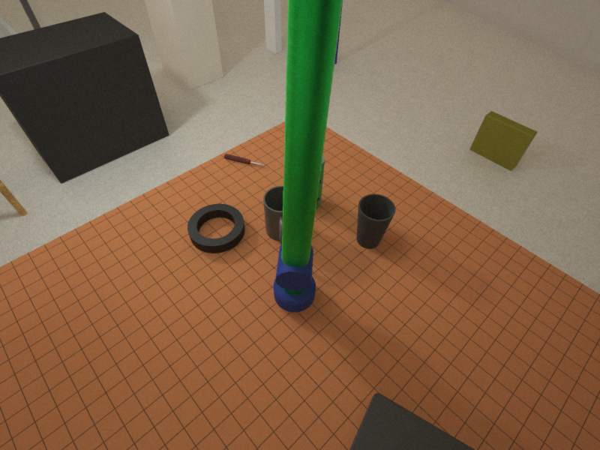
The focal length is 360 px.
the cup @ column 370, row 226 depth value ... 66.3 cm.
the screwdriver @ column 240, row 160 depth ... 88.0 cm.
the cup @ column 370, row 226 ↔ the screwdriver @ column 240, row 160 distance ... 38.8 cm.
3D distance between pixel column 228, row 157 and pixel column 568, row 357 ... 78.6 cm.
